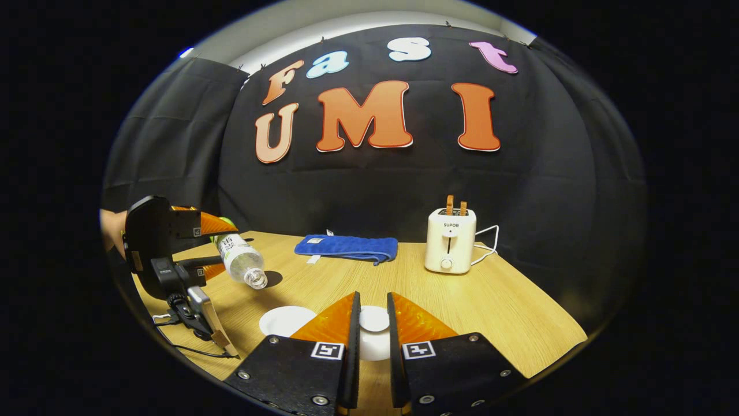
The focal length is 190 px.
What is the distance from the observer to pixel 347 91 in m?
0.548

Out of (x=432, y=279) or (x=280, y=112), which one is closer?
(x=432, y=279)

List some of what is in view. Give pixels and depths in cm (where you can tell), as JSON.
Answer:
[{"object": "bottle", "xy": [243, 263]}, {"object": "wooden table", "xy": [508, 312], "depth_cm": 19.9}, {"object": "cream toaster", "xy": [450, 241], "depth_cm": 36.9}, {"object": "white teacup lid", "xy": [374, 319]}, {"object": "folded blue towel", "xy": [346, 248], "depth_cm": 54.9}]

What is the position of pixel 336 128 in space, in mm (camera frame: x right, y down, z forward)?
(-124, -347, 594)

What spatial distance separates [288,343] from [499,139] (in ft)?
2.241

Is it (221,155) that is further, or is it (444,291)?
(221,155)

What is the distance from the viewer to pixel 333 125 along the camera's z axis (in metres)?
0.593

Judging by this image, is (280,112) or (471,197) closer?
(471,197)

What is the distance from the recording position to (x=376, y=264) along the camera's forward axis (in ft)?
1.556

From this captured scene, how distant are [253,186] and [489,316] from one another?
100.9cm

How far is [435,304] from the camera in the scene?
0.902 feet

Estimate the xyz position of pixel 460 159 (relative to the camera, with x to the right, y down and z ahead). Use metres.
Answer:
(0.277, -0.187, 0.500)

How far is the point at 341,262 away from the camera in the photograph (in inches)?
19.75

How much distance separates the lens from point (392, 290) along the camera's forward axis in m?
0.342

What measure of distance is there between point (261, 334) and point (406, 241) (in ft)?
1.799

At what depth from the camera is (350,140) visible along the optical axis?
1.935ft

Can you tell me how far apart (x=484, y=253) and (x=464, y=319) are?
311mm

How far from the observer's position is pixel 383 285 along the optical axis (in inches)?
14.43
